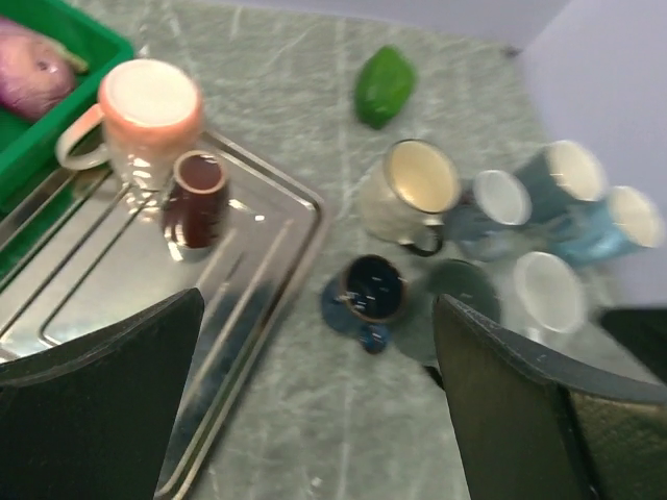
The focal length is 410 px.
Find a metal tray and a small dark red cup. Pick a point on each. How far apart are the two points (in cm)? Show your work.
Metal tray: pixel (73, 302), depth ~ 34.4 cm
Small dark red cup: pixel (194, 200), depth ~ 33.0 cm
Gap in the image plane ~ 13.8 cm
Depth gap = 34.4 - 33.0 = 1.4 cm
Straight-line distance = sqrt(gap in the image plane**2 + depth gap**2) = sqrt(13.8**2 + 1.4**2) = 13.9 cm
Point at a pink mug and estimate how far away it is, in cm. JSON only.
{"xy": [150, 113], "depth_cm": 33.3}
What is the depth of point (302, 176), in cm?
46.6
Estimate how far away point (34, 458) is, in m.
0.07
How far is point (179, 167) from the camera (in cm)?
32.9
